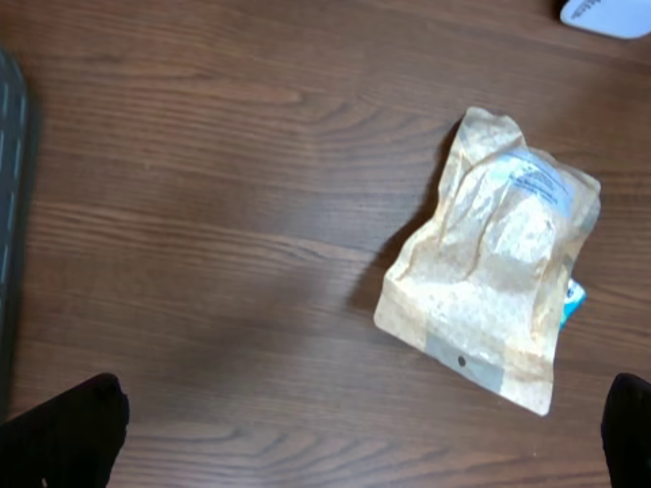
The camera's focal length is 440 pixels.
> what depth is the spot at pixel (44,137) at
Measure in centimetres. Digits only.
35.3
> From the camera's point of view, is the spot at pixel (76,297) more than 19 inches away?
no
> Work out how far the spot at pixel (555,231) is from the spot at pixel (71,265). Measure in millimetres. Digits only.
390
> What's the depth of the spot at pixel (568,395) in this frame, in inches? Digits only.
15.5
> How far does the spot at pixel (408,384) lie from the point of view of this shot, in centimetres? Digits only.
37.9
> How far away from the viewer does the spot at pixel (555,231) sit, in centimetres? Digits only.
35.2
